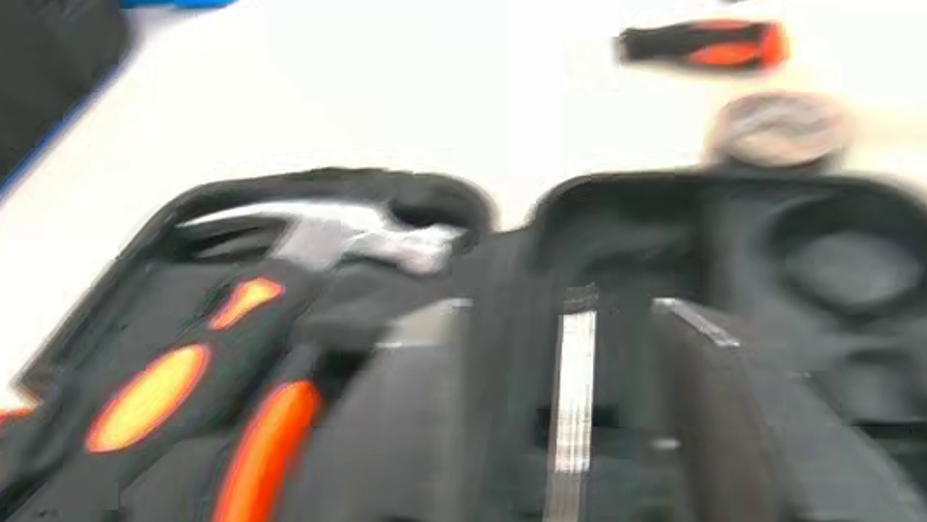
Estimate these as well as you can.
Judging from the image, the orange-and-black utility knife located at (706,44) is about 81 mm long.
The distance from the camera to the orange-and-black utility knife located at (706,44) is 336 mm.
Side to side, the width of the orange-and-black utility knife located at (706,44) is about 22 mm.
